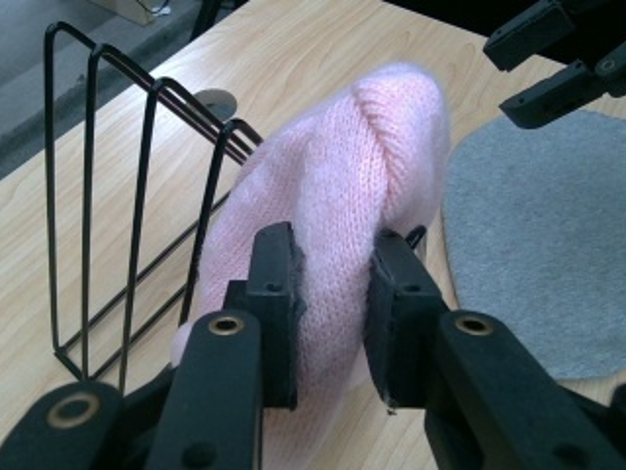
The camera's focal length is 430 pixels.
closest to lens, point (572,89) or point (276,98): point (572,89)
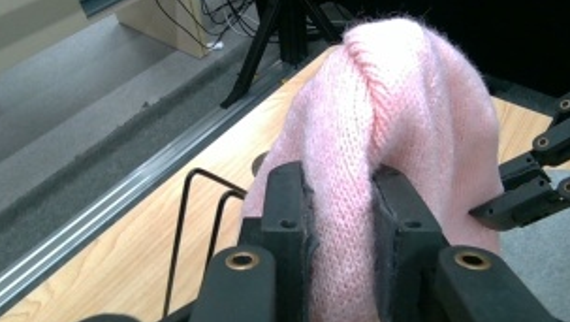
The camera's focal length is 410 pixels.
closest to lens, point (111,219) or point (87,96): point (111,219)
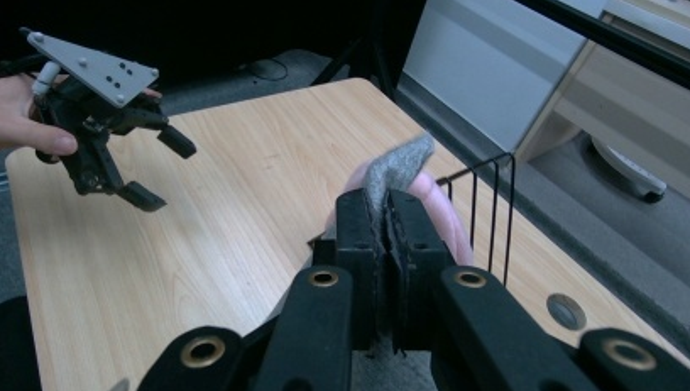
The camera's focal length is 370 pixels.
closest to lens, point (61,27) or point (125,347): point (125,347)
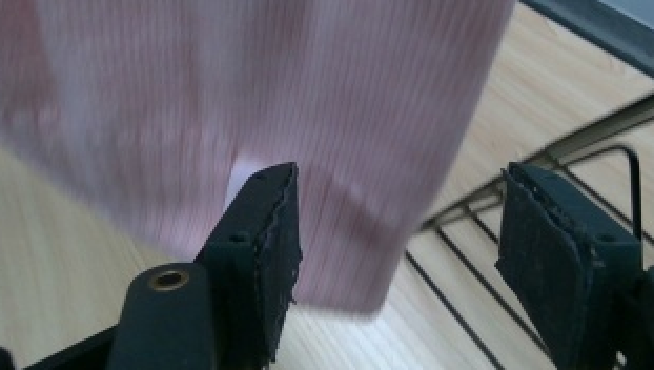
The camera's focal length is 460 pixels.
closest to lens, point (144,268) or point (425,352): point (425,352)
